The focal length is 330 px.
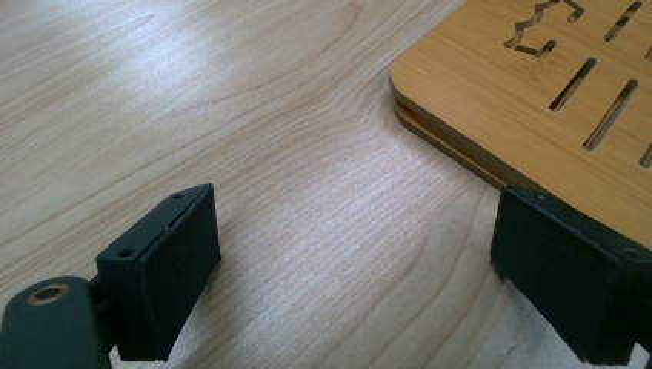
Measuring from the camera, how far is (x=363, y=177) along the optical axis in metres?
0.112

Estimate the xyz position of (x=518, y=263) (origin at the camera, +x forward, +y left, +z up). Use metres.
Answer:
(0.079, -0.046, -0.019)

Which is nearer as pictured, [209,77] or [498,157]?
[498,157]

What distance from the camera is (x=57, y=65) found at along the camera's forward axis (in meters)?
0.138

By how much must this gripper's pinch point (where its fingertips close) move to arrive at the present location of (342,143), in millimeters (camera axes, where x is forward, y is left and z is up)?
(5, 4, 22)

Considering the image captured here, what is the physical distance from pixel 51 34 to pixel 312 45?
0.116 meters

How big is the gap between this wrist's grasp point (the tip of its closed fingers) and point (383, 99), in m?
0.045

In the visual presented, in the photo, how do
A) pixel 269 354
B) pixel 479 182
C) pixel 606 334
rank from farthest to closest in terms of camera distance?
pixel 479 182
pixel 269 354
pixel 606 334

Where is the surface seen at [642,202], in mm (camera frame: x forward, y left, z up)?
(98, -94, -5)

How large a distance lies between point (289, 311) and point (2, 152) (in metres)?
0.117

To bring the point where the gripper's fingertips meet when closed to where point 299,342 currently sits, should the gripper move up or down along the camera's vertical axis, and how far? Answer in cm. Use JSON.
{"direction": "down", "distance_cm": 3.5}

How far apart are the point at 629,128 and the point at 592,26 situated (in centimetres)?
5.1

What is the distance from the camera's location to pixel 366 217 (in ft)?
0.347

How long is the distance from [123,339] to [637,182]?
14.3 cm

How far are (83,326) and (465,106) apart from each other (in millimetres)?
117

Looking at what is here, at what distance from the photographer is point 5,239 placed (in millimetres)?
102

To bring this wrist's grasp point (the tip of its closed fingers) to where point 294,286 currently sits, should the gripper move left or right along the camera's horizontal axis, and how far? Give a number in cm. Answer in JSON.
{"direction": "left", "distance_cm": 1.9}

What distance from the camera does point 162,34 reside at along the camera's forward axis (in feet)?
0.478

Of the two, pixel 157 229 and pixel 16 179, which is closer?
pixel 157 229

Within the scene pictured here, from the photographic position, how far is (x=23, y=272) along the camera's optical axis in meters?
0.098

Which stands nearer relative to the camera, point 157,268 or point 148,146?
point 157,268

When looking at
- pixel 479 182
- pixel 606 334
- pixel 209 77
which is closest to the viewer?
pixel 606 334

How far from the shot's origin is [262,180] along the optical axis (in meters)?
0.112

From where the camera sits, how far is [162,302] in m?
0.065

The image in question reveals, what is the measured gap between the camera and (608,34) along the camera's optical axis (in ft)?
0.438

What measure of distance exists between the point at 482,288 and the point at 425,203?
0.097ft

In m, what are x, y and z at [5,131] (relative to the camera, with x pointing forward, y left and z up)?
(0.122, 0.118, 0.020)
